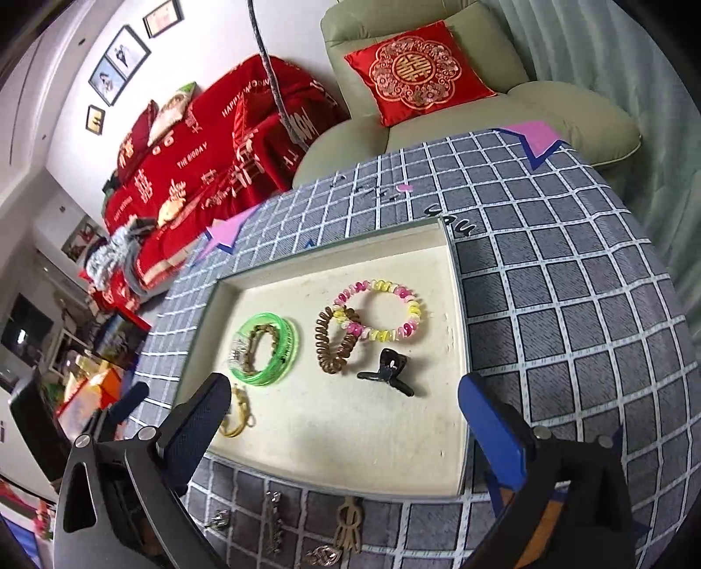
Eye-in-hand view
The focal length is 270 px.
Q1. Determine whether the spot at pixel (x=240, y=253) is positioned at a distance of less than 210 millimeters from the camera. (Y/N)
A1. N.

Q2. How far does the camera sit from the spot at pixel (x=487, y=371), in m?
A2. The camera is 0.163 meters from the spot at pixel (x=487, y=371).

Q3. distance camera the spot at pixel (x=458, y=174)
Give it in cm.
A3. About 28.9 centimeters.

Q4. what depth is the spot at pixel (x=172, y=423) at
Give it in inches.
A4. 2.8 inches, roughly.

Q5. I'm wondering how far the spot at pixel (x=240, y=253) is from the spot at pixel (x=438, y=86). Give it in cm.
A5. Around 78.5 centimeters, point to point.

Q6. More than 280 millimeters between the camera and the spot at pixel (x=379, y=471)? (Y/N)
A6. N.

